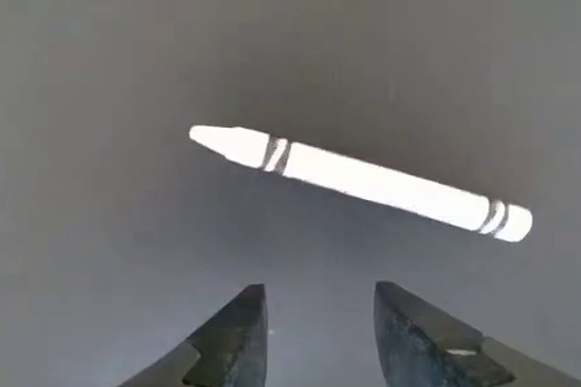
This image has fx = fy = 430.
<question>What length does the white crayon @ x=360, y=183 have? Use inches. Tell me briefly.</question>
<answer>The actual length of the white crayon @ x=360, y=183 is close to 3.9 in.</answer>
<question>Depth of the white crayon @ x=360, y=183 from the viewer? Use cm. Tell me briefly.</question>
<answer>The distance from the camera to the white crayon @ x=360, y=183 is 11.5 cm.</answer>
